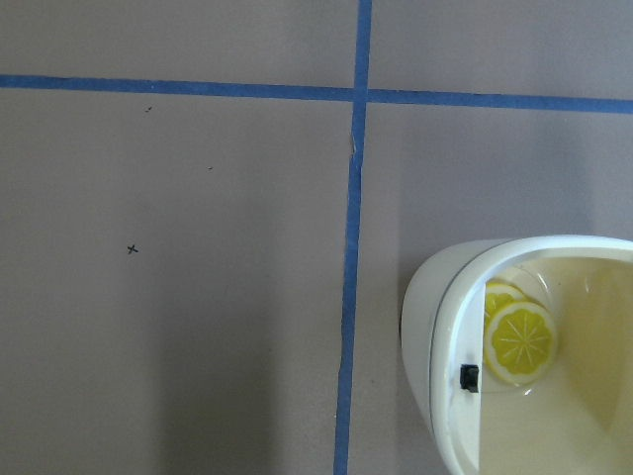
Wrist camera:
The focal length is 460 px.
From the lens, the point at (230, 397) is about 13.7 inches away.
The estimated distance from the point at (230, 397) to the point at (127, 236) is 5.7 inches.
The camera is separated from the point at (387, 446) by 13.6 inches.
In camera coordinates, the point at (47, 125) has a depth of 13.7 inches.
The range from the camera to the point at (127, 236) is 13.7 inches.
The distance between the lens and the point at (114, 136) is 13.7 inches.
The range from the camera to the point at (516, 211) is 13.6 inches.
